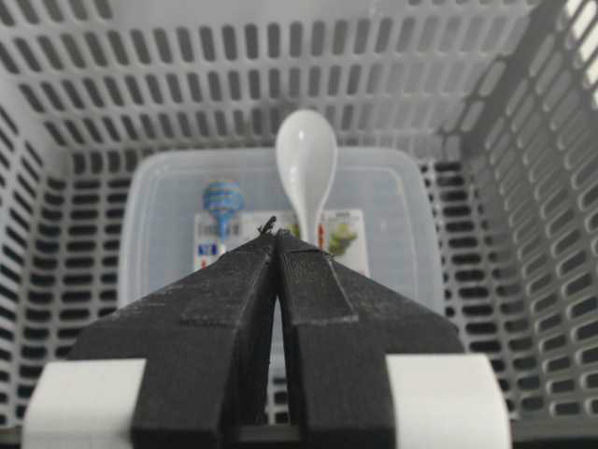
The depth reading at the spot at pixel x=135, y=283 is 38 cm.
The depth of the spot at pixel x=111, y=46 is 42 cm.
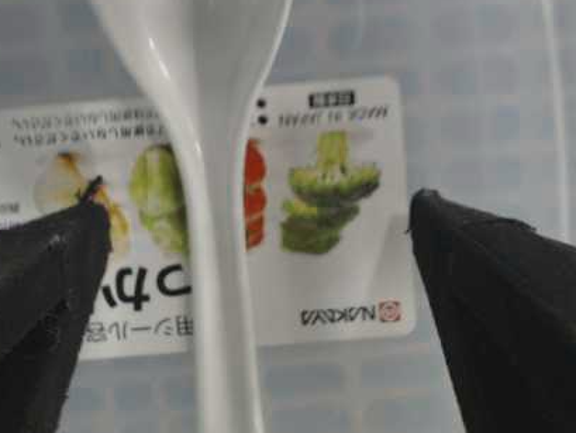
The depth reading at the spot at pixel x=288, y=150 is 18 cm.
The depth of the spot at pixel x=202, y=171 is 17 cm.
